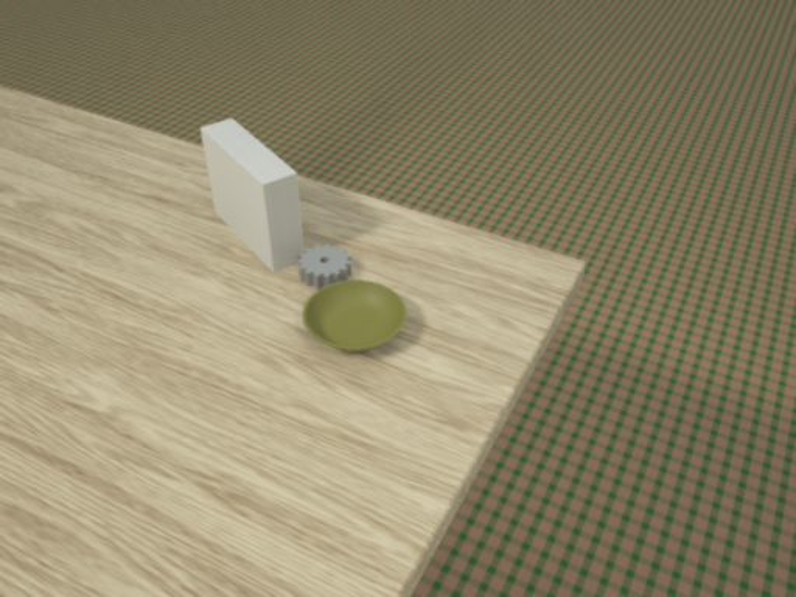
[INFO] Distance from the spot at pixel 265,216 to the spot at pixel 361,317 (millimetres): 134
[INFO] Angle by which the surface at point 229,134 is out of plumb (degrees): 90
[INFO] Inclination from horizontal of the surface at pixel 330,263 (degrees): 3
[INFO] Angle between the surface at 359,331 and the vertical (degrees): 90
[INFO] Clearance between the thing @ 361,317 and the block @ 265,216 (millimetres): 70
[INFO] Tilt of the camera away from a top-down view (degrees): 50
